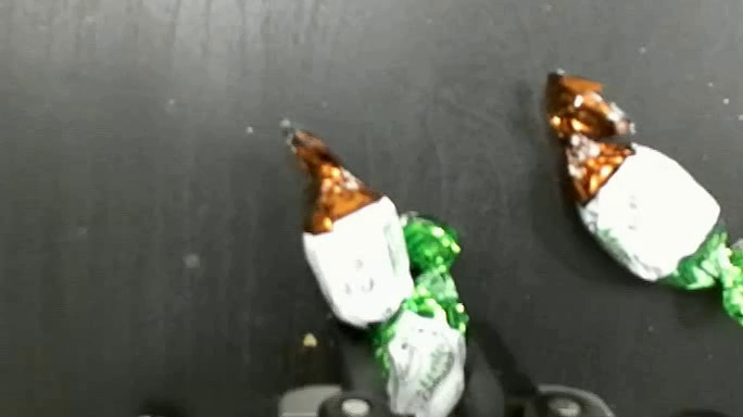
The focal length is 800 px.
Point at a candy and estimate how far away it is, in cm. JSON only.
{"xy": [649, 211], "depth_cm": 15.5}
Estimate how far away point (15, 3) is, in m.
0.167
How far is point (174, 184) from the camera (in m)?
0.172
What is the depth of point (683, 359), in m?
0.173
